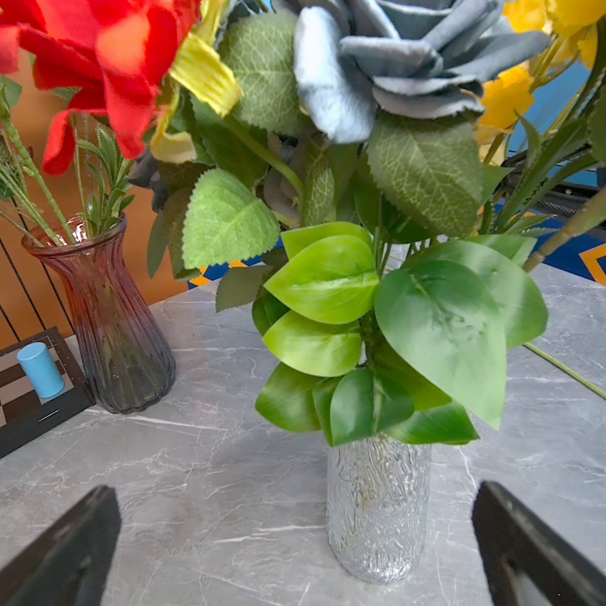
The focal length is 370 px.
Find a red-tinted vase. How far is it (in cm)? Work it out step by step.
Location: (130, 366)
Edge pixels: (68, 221), (154, 402)
Apparent size = √((154 − 68)² + (402 − 221)²) = 200 px
Real size ≈ 22.1 cm
Depth = focal length × real size ÷ apparent size = 370 × 22.1 ÷ 200 = 40.9 cm
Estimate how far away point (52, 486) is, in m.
0.39
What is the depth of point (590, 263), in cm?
67.9
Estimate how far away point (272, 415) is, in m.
0.18
